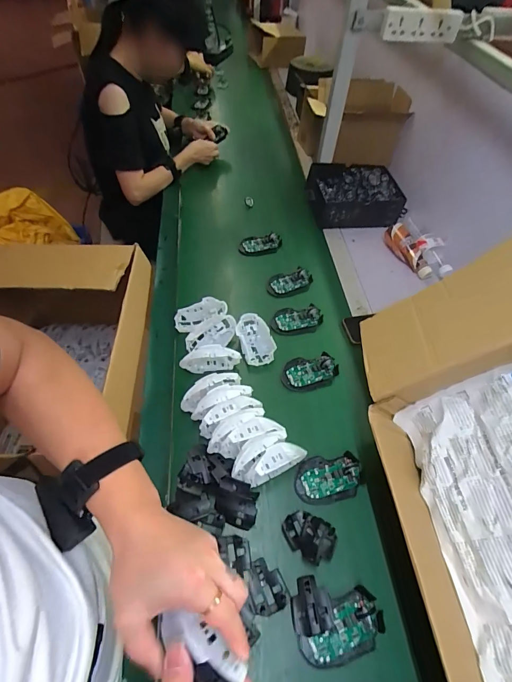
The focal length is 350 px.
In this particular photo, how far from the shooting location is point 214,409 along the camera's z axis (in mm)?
587

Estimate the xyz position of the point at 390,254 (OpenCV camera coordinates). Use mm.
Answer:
(354, -226, 925)

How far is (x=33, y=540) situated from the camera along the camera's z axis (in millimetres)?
301

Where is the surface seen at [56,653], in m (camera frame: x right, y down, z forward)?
(-0.152, 0.238, 0.268)

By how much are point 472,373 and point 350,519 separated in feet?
0.947

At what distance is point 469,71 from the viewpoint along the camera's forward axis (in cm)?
80.5

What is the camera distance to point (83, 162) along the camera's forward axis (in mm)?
1192

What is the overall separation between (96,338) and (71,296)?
0.148 m

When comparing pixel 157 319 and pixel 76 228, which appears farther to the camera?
pixel 76 228

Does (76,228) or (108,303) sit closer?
(108,303)

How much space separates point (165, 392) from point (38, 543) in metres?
0.404

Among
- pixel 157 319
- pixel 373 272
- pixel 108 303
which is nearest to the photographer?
pixel 157 319

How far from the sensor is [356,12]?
74.9 cm

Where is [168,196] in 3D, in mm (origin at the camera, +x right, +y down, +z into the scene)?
(-249, -415, 1008)

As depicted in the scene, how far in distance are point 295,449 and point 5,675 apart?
40.1 centimetres

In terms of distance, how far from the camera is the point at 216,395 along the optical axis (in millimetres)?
598

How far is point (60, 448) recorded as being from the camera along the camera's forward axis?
12.82 inches

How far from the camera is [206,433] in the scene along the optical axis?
1.971 feet

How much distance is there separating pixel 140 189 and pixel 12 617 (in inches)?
40.16

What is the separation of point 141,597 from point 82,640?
0.240ft

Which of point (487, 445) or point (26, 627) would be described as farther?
point (487, 445)

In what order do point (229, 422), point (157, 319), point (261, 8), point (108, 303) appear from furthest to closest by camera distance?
1. point (261, 8)
2. point (108, 303)
3. point (157, 319)
4. point (229, 422)

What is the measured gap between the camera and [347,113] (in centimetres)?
97.7
